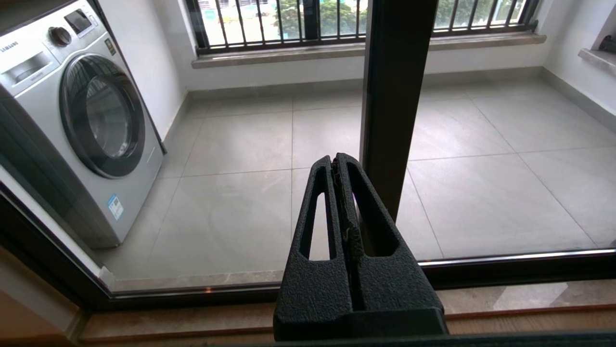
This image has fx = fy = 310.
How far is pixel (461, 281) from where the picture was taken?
Approximately 115.1 cm.
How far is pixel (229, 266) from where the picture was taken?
Approximately 138.6 cm.
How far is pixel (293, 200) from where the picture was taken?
Approximately 166.1 cm.
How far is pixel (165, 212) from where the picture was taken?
Approximately 160.5 cm.
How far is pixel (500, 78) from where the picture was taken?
Approximately 228.6 cm.
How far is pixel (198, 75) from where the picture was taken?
Approximately 241.0 cm.
